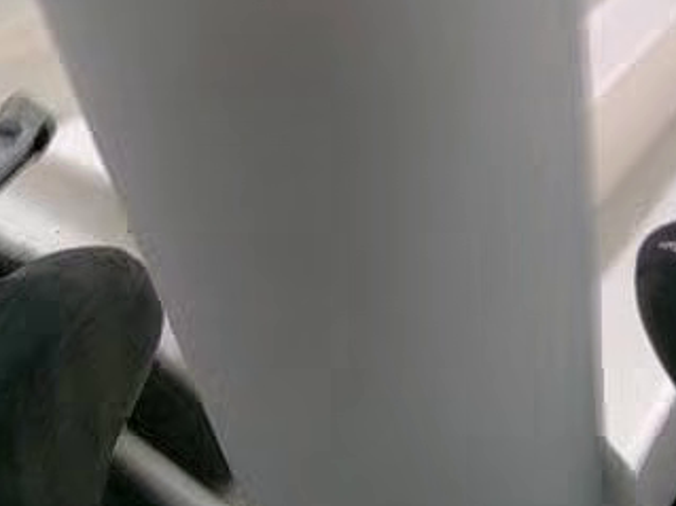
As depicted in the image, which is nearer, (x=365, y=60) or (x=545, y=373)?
(x=365, y=60)

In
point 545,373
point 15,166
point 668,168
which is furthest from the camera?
point 668,168

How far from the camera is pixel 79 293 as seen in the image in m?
0.081

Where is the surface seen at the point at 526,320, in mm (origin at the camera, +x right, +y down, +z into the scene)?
(16, 6, 74)

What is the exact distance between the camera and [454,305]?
0.068 metres

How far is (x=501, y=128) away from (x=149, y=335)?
0.045 m

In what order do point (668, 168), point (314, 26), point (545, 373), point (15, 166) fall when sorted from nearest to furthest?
point (314, 26)
point (545, 373)
point (15, 166)
point (668, 168)

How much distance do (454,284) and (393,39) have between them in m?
0.021

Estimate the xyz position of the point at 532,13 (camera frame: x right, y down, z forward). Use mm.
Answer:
(13, -16, 57)

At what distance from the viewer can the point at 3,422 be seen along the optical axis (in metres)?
0.065

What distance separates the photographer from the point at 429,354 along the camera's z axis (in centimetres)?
6.9

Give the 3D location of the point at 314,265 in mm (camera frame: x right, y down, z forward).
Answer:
(-2, 1, 62)

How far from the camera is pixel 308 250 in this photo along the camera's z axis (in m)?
0.062

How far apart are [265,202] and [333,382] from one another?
1.7 cm

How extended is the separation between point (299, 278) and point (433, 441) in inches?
0.80

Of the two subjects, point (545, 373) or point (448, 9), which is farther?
point (545, 373)

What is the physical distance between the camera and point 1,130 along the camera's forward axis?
6.22 inches

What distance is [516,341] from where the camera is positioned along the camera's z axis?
0.242 ft

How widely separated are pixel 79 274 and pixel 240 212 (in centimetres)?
3.1

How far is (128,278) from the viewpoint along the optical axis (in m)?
0.087

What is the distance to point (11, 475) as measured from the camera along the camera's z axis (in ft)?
0.211

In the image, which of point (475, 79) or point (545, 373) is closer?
point (475, 79)
